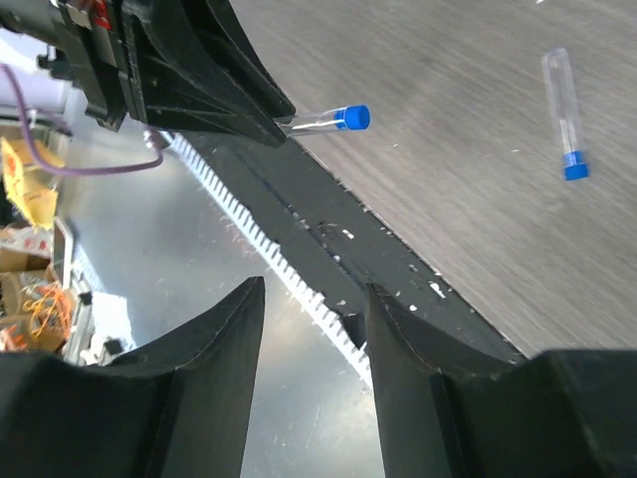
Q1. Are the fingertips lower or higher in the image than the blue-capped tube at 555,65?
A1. lower

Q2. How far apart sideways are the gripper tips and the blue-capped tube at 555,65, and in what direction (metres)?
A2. right: 0.154

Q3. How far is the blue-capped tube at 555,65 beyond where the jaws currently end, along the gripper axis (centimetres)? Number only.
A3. 16.3

